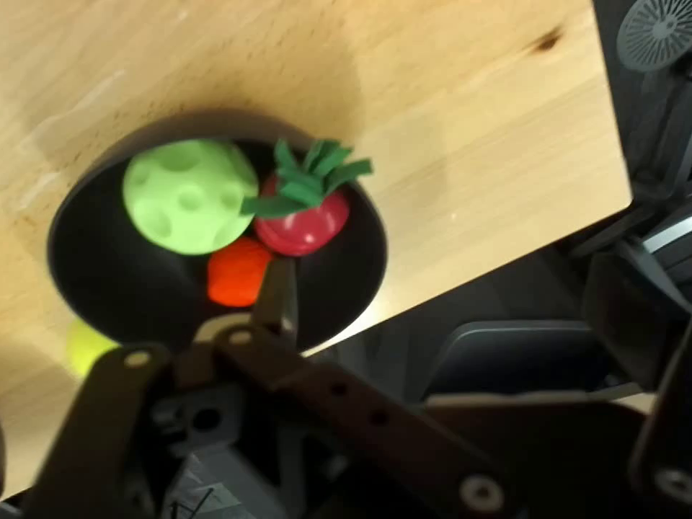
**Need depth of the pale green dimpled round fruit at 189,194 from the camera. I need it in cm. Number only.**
25.2

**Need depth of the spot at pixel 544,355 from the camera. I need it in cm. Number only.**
134.3

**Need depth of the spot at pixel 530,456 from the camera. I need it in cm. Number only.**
8.0

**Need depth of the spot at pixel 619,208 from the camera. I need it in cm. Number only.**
38.3

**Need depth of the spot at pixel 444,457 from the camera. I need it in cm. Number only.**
7.2

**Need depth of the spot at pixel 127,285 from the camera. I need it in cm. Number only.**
32.1

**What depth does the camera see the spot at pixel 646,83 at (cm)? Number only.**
130.9

